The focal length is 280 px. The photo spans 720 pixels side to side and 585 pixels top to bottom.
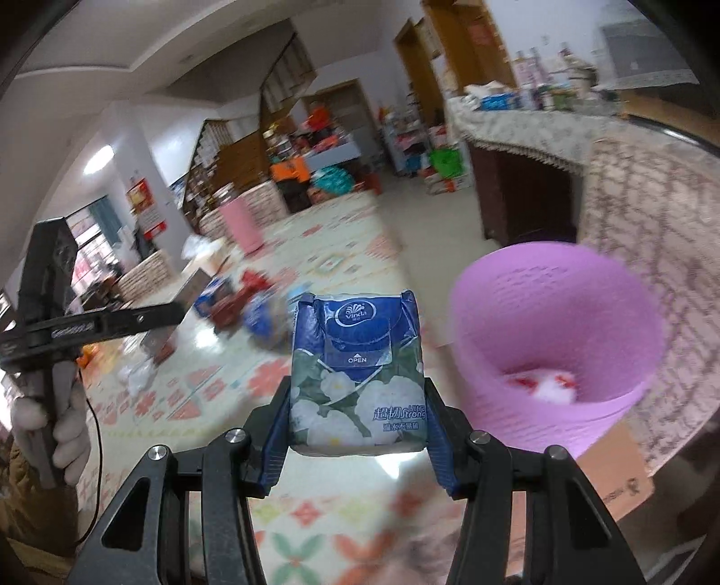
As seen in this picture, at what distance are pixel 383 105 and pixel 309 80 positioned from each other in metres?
1.40

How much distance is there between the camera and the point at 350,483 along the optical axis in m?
0.16

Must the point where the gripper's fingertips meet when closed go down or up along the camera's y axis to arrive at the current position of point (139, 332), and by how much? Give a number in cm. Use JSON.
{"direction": "up", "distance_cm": 2.1}

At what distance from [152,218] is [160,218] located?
0.424 ft

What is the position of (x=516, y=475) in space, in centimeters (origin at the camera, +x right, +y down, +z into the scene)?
(4.7, 4.8, 6.0)

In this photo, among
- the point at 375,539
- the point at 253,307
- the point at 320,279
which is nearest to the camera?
the point at 375,539

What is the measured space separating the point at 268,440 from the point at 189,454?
0.093ft

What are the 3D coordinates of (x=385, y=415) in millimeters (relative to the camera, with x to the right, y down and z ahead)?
(11, 38, 95)

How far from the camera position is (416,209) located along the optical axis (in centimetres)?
257.0

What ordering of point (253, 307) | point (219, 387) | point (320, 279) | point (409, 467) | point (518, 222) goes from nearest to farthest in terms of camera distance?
point (409, 467)
point (219, 387)
point (253, 307)
point (320, 279)
point (518, 222)

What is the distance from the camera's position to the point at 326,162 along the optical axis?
2702 millimetres

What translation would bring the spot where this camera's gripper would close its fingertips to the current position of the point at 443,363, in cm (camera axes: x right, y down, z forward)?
(7.2, 0.7, 9.1)

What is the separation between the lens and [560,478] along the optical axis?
5.1cm

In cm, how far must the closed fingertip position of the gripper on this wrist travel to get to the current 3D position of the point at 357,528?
9.8

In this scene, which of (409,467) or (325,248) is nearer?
(409,467)

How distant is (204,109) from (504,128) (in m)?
5.39

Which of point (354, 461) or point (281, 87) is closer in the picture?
point (354, 461)

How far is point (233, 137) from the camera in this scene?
4294mm

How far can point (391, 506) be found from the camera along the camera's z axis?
0.453 feet

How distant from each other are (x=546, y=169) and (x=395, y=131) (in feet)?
9.42

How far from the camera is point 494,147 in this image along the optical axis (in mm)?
1046

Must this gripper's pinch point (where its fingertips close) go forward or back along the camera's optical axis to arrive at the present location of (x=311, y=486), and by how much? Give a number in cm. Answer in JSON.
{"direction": "forward", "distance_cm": 3.6}

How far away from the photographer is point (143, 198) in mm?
2201

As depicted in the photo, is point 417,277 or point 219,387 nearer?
point 219,387

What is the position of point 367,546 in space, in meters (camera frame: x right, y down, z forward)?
(0.007, 0.140, 0.120)

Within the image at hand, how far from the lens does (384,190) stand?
3491mm

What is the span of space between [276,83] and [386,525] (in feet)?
18.28
